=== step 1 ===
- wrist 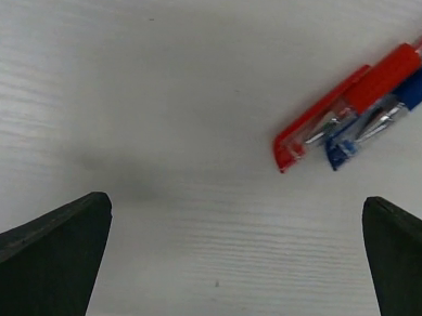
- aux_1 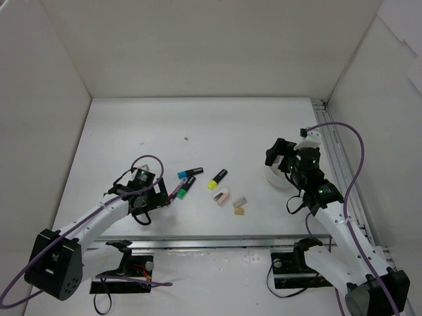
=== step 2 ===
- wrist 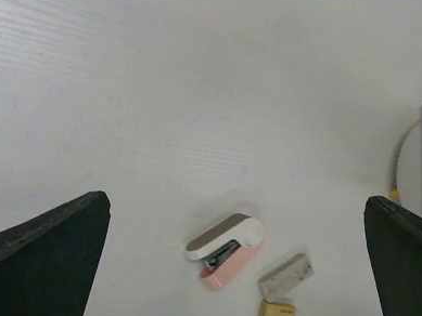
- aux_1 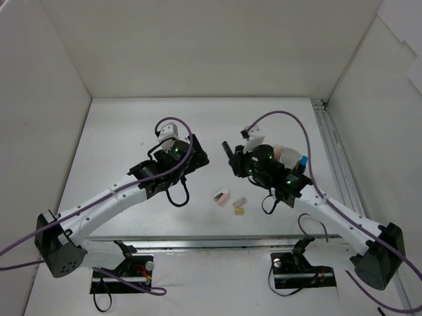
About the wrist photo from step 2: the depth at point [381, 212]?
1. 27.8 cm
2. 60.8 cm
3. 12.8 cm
3.
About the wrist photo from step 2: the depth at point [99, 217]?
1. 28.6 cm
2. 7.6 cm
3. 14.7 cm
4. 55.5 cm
3.
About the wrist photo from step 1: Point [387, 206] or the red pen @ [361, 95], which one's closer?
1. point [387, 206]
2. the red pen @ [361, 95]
1.
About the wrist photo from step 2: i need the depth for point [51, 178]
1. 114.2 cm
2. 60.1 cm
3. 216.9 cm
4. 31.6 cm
4.
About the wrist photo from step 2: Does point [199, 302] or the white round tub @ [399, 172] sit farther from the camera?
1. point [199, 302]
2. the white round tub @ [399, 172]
2.
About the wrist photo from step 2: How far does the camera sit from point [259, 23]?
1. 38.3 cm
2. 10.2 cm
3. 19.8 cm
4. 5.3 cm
1.
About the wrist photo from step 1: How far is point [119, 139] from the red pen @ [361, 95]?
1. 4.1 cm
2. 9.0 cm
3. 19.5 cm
2.
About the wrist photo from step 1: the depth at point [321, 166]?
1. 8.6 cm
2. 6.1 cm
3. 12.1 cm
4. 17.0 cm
4.
